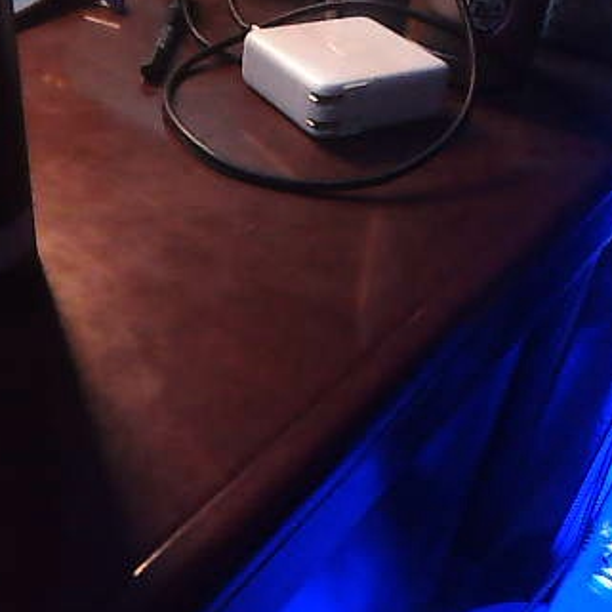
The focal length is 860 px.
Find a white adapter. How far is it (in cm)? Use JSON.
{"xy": [344, 75], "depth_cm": 41.0}
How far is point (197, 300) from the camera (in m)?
0.308
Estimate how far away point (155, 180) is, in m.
0.374
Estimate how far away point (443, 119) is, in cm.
44.3
